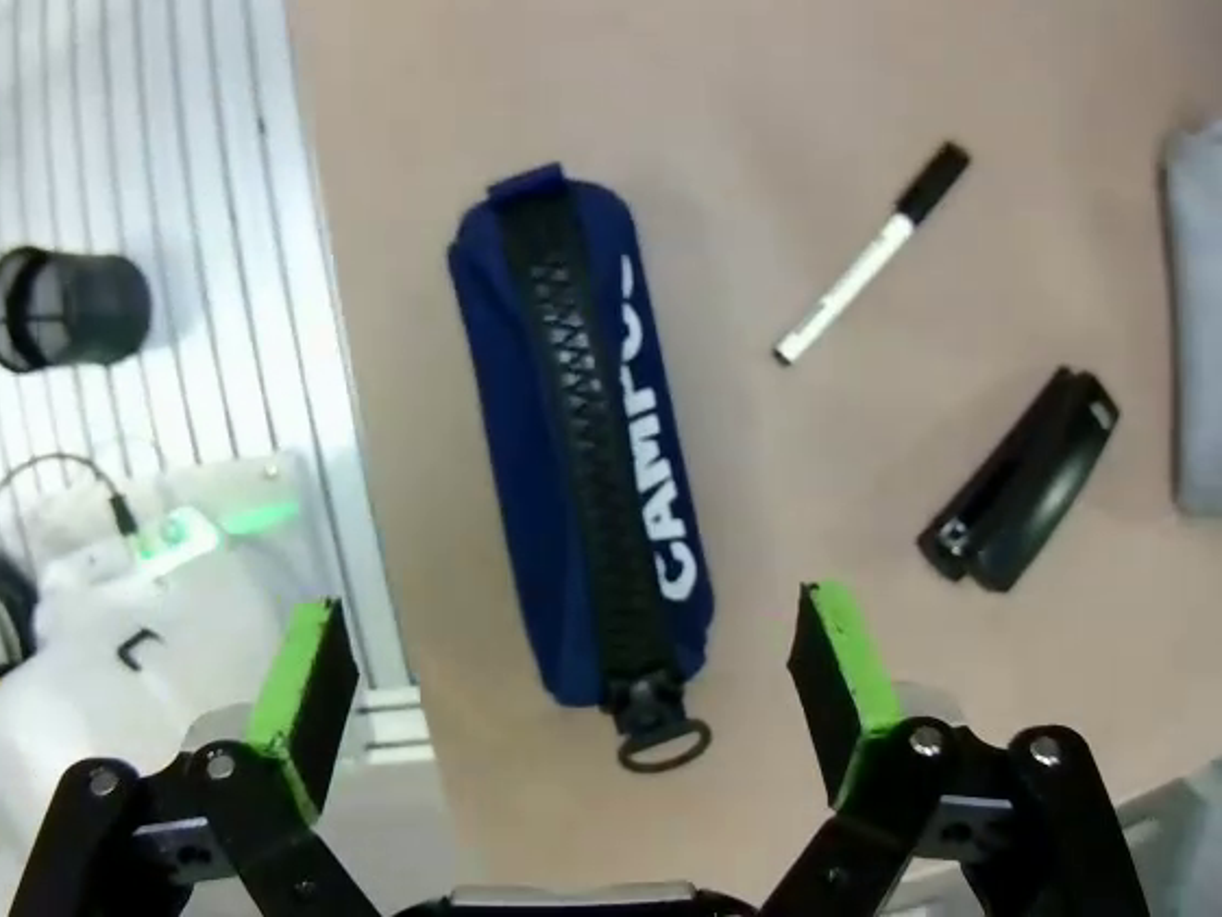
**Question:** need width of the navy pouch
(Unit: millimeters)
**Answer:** 84 millimeters

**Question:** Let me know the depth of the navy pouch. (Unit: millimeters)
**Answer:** 279 millimeters

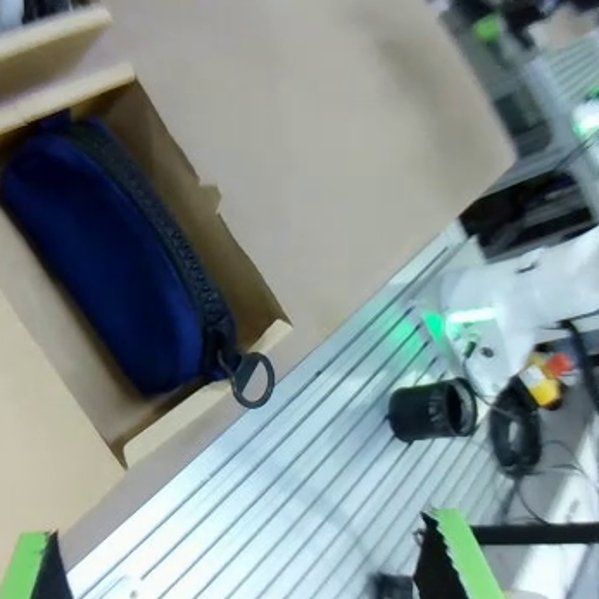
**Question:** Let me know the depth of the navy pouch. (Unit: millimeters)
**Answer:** 421 millimeters

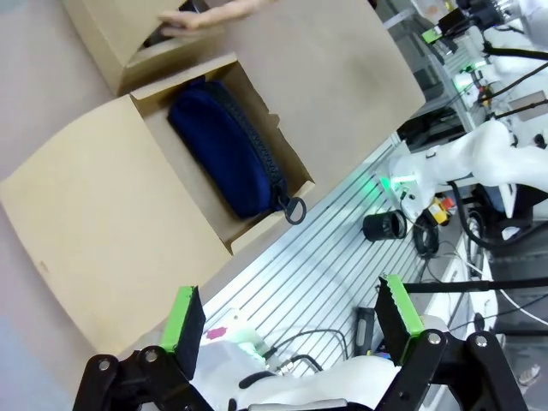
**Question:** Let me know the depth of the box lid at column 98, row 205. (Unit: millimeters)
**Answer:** 304 millimeters

